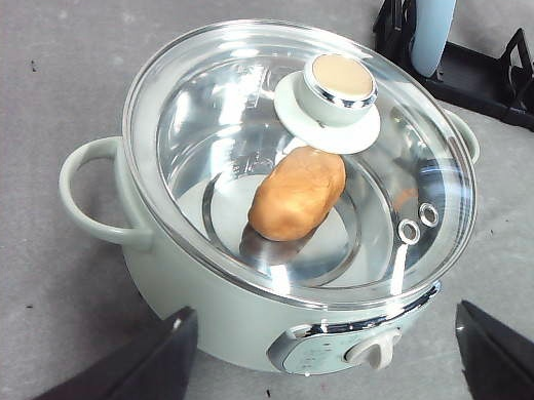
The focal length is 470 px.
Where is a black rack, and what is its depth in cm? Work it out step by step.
Location: (474, 81)
Edges: (498, 118), (527, 46)
Size in the image = √((527 − 498)² + (118 − 46)²) = 78 px
Actual size ≈ 10.4 cm
Depth = focal length × actual size ÷ size in the image = 470 × 10.4 ÷ 78 = 62.7 cm
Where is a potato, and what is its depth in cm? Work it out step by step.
Location: (298, 194)
Edges: (271, 173), (326, 215)
Size in the image = √((326 − 271)² + (215 − 173)²) = 69 px
Actual size ≈ 5.2 cm
Depth = focal length × actual size ÷ size in the image = 470 × 5.2 ÷ 69 = 35.4 cm
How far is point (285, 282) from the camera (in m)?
0.253
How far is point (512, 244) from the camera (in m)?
0.520
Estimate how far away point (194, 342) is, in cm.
12.4
